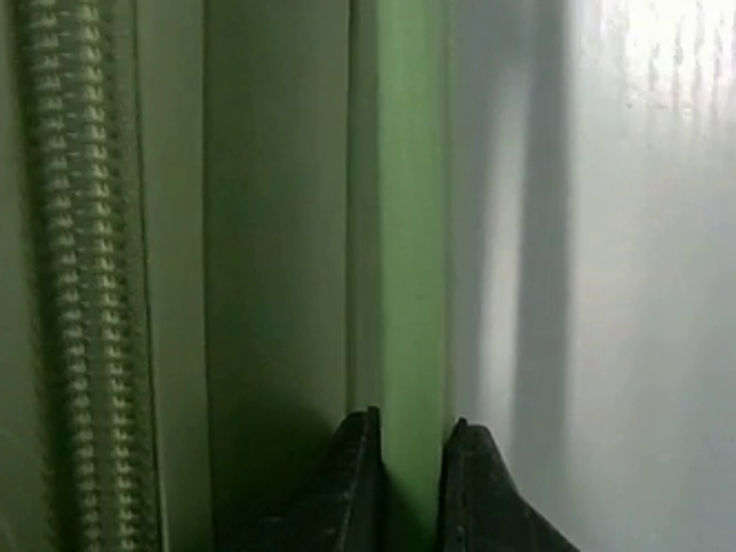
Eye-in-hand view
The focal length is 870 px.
(1) What's the distance to the thin green lip @ x=406, y=140 from the camera position?
Options: 11.3 cm | 5.5 cm
Solution: 11.3 cm
(2) Report the depth value at the point at x=557, y=136.
Options: 38.9 cm | 19.0 cm | 9.3 cm
Solution: 19.0 cm
(3) Can you tell if the point at x=584, y=349 is more than 12 cm away from the camera?
Options: Yes | No
Solution: Yes
(4) How far is the point at x=710, y=488 from where the picture was taken?
Options: 18.8 cm | 10.5 cm
Solution: 18.8 cm
(5) How far does the point at x=586, y=276 lie from the point of view of this shot?
Options: 19.2 cm | 3.6 cm | 11.0 cm | 6.3 cm
Solution: 19.2 cm
(6) Which is at a greater distance from the camera, the point at x=641, y=462 or the point at x=109, y=196?
Options: the point at x=641, y=462 | the point at x=109, y=196
Solution: the point at x=641, y=462
(7) What's the camera's distance to the point at x=506, y=300?
Options: 20.0 cm | 13.8 cm | 9.5 cm | 6.5 cm
Solution: 20.0 cm
